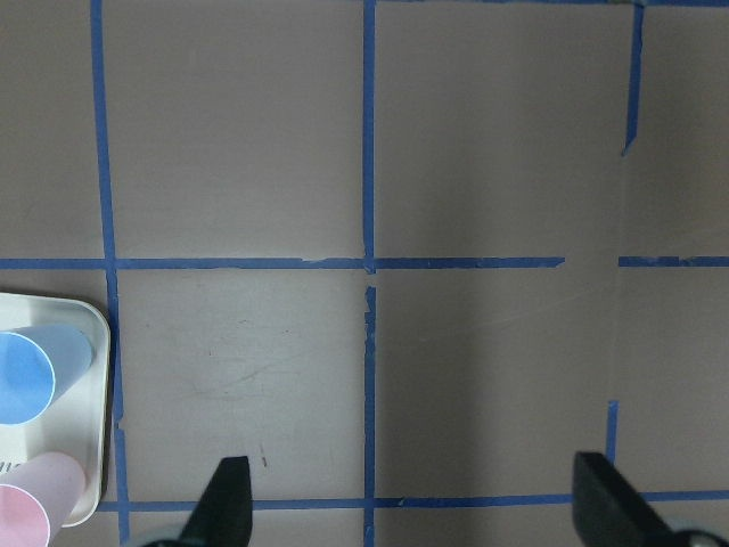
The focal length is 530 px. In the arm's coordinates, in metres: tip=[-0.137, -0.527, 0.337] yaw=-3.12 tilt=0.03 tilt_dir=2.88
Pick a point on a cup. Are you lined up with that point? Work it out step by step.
Cup: pixel (54, 359)
Going straight down, the gripper lands at: (370, 294)
Gap right in the image ~ -0.258 m
Gap up in the image ~ -0.035 m
Image right, in the arm's axes = (cos(yaw), sin(yaw)) = (cos(-3.12), sin(-3.12)) = (-1.000, -0.022)
Image up, in the arm's axes = (-sin(yaw), cos(yaw)) = (0.022, -1.000)
Move = gap right * image right + gap up * image up = -0.258 * (-1.000, -0.022) + (-0.035) * (0.022, -1.000) = (0.257, 0.041) m
Goal = tip + move = (-0.137, -0.527) + (0.257, 0.041) = (0.120, -0.486) m
Length of the move = sqrt(0.257**2 + 0.041**2) = 0.260 m
Lined up (within 0.02 m)? 0.260 >= 0.02, so no
